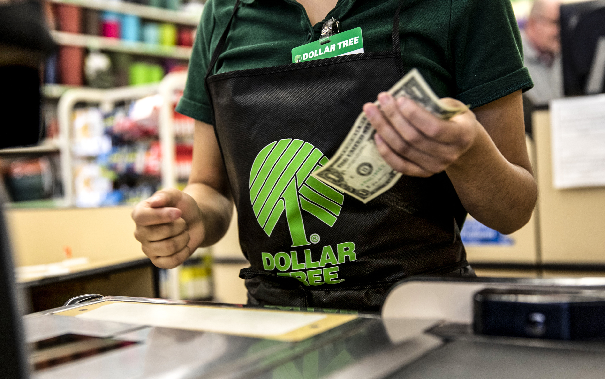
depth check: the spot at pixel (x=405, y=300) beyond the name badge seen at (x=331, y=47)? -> No
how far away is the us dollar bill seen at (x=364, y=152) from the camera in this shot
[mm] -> 740 mm or so.
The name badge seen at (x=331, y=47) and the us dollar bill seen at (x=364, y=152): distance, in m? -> Looks like 0.160 m.
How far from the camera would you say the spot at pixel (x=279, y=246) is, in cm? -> Maybe 85.2 cm.
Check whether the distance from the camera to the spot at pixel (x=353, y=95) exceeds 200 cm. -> No
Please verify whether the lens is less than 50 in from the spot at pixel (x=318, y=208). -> Yes
